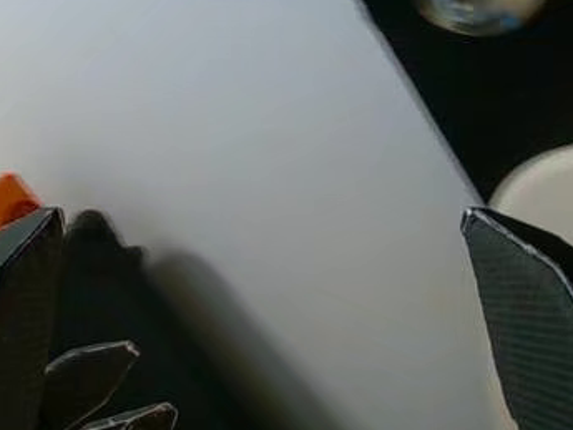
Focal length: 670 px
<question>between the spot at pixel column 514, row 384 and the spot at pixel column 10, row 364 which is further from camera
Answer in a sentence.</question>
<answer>The spot at pixel column 514, row 384 is more distant.</answer>
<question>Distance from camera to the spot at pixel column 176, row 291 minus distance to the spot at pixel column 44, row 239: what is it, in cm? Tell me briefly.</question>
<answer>73.1 cm farther.</answer>
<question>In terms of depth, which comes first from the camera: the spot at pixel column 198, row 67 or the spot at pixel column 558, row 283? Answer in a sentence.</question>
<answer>The spot at pixel column 558, row 283 is closer.</answer>
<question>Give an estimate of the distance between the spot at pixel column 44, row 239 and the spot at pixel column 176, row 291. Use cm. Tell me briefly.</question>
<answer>Roughly 74.3 cm.</answer>
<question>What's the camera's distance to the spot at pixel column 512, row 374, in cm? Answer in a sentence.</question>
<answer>It's roughly 10.3 cm from the lens.</answer>
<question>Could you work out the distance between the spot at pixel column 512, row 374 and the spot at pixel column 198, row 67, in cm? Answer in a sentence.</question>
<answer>I'd say 46.5 cm.</answer>
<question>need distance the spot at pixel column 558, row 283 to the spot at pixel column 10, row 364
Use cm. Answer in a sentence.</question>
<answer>They're about 6.8 cm apart.</answer>
